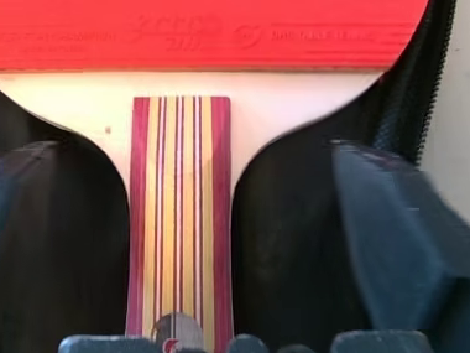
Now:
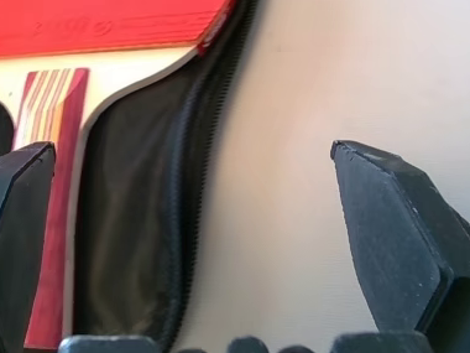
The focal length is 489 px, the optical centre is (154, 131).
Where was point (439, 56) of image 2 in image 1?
out of view
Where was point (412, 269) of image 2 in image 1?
on the gripper
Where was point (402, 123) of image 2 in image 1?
out of view
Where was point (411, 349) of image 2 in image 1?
on the gripper
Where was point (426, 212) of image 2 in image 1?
on the gripper
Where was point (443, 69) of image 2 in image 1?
out of view
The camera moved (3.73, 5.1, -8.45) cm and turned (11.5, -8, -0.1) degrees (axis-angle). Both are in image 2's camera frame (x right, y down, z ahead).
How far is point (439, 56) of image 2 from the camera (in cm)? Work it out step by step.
In image 1: out of view, so can't triangulate
Depth by eye ≈ 16.8 cm
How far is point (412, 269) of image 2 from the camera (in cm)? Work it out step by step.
In image 1: it moves with the camera, so can't triangulate
Depth by eye ≈ 8.5 cm
